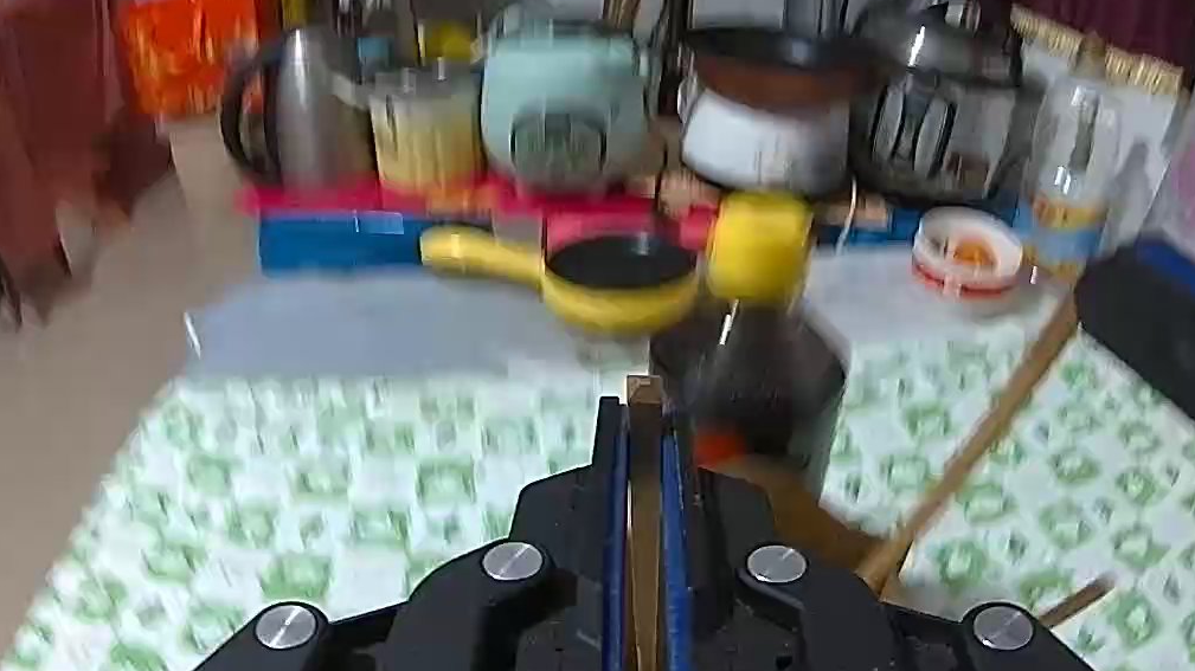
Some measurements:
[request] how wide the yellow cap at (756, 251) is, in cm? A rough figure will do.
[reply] 3 centimeters
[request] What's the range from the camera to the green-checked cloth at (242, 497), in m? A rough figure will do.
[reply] 0.44 meters
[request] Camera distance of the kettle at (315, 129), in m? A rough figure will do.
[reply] 0.90 meters
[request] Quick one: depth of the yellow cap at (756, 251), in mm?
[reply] 240 millimeters
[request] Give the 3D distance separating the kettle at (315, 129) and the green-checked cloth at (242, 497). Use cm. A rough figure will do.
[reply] 59 centimeters
